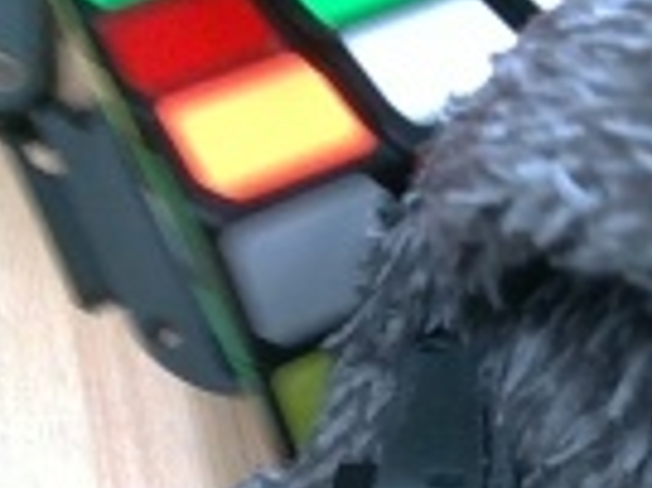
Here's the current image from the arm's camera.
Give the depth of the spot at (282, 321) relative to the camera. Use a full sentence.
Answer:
The z-distance from the camera to the spot at (282, 321) is 3.5 inches.
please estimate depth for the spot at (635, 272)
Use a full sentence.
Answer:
The picture puts the spot at (635, 272) at a depth of 2.7 inches.
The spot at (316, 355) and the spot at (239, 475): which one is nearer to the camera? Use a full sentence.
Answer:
The nearer to the camera, of the spot at (316, 355) and the spot at (239, 475), is the spot at (316, 355).
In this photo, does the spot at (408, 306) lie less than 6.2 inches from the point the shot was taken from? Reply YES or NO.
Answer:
YES.
